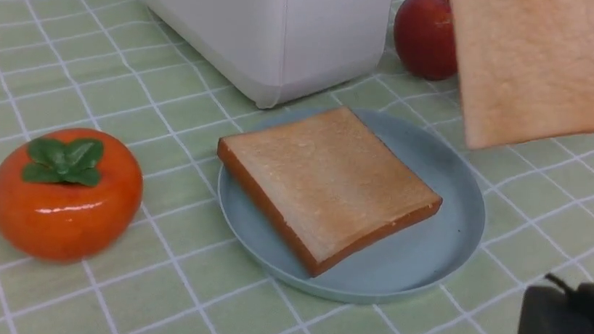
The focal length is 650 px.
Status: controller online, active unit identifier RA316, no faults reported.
Work out how much farther the spot at pixel (x=194, y=68) lies from the camera than the spot at pixel (x=247, y=194) does.
Answer:
132 mm
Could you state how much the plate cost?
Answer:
The price of the plate cannot be determined from the photograph.
Find the distance between the spot at pixel (x=287, y=25) and the plate seen at (x=422, y=253).
Answer:
186 mm
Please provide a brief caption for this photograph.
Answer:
Toast on a tiled surface
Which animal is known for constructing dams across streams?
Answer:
The beaver
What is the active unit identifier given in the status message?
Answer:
The active unit identifier is RA316.
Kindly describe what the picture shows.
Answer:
A slice of toast rests on a blue-grey plate on a green surface with a white grid pattern, with an orange-red fruit with green leaves on the left, and a pale appliance-like object, a red fruit and another bread-like slice partly in view.
Say the depth of the plate seen at (x=422, y=253).
Answer:
435 mm
